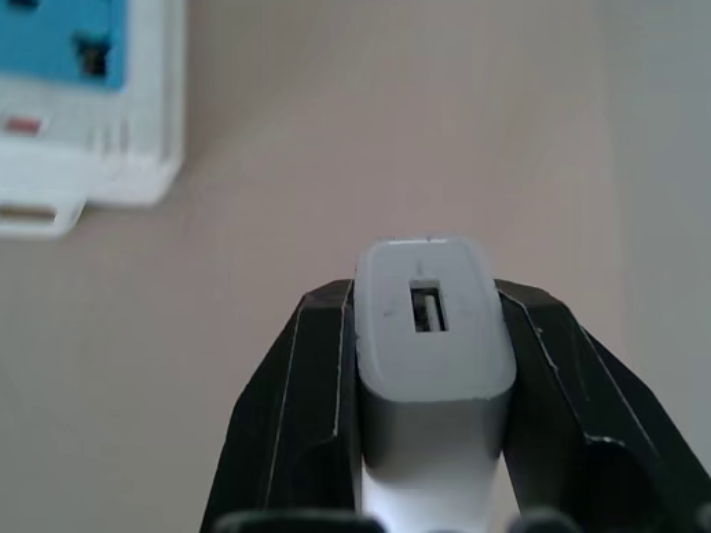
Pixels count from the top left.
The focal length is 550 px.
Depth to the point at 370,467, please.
Approx. 8.2 cm.
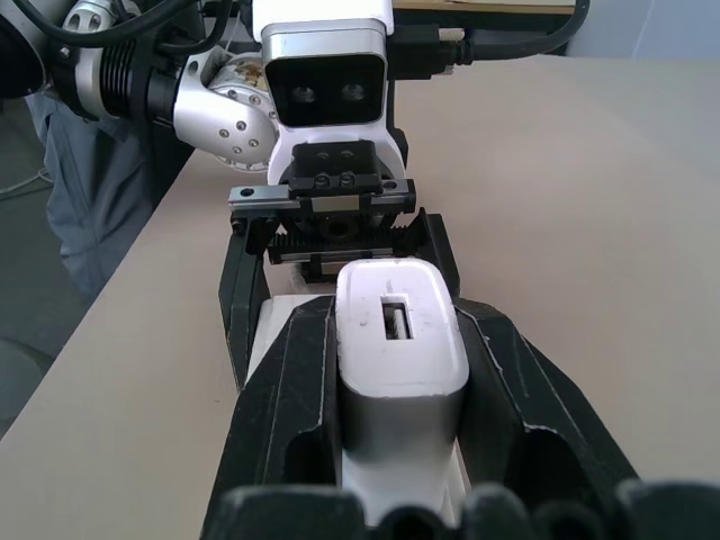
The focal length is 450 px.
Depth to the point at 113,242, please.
Approx. 82.8 cm.
